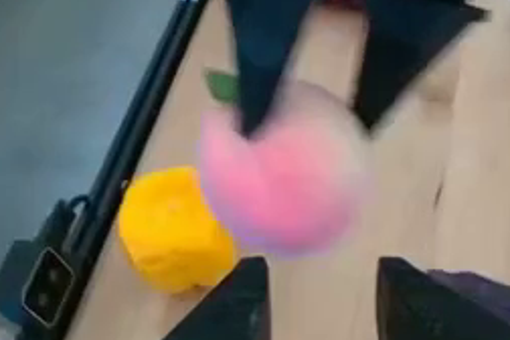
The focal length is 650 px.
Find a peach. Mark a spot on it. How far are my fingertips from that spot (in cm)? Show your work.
Where the fingertips would meet: pixel (322, 289), depth ≈ 10.9 cm
Peach: pixel (286, 181), depth ≈ 25.8 cm
Ahead = object depth − fingertip depth = 25.8 − 10.9 = 14.9 cm
Right of the fingertips ≈ 0.0 cm
Down from the fingertips ≈ -1.8 cm
Distance = √(ahead² + right² + down²) = √(14.9² + 0.0² + (-1.8)²) = 15.0 cm
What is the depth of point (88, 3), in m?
1.963
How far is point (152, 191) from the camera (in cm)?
41.4
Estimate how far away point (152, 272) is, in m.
0.410
